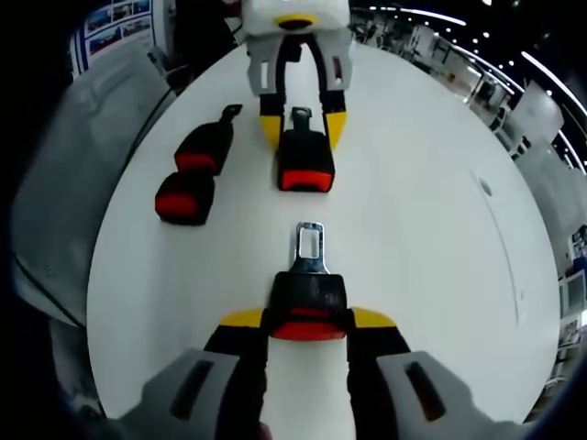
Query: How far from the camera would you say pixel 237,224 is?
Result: 163mm
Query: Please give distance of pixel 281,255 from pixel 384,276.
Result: 91mm
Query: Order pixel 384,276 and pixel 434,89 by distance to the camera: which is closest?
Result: pixel 384,276
